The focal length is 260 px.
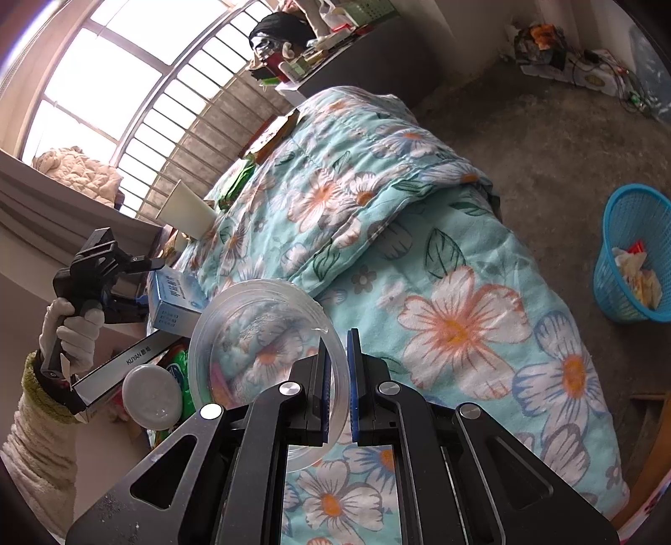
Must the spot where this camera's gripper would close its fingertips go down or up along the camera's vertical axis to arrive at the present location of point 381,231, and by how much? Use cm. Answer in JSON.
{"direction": "up", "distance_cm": 6.3}

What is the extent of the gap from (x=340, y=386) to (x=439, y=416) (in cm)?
4.5

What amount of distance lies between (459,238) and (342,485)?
16.4 cm

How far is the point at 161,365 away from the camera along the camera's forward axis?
23.9 centimetres

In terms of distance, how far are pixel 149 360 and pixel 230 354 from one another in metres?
0.110

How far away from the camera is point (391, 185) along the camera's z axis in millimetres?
160

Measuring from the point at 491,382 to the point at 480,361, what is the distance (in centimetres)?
1.2

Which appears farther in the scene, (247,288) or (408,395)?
(247,288)

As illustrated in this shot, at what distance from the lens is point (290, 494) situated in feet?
0.439

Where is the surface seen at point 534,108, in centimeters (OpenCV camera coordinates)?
(69.4, -60.7, 58.7)

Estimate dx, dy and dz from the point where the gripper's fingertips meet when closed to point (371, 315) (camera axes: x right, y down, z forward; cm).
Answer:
(1.6, -1.3, 2.2)

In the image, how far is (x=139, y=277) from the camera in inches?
47.10

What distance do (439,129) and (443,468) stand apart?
1.034 meters

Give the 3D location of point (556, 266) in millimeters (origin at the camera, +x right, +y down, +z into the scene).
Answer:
(509, -23, 459)

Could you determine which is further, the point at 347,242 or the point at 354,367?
the point at 347,242

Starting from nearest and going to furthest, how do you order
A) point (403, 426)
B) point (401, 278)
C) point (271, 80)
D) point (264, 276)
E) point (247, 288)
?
point (403, 426) → point (247, 288) → point (401, 278) → point (264, 276) → point (271, 80)

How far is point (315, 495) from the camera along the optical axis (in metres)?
0.123

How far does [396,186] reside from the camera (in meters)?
0.155

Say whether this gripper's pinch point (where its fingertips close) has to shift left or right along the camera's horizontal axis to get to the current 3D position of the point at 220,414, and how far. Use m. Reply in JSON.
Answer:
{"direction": "left", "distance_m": 0.037}

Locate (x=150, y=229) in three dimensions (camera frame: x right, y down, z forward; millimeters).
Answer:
(-1092, -261, 1147)

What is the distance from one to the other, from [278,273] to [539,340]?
0.184 metres

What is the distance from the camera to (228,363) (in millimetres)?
216

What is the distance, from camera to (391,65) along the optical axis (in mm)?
778

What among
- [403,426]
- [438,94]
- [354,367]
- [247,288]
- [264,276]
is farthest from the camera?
[438,94]

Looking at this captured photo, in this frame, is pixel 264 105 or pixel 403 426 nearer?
pixel 403 426

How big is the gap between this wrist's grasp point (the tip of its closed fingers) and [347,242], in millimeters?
69

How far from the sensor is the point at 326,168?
22.3cm
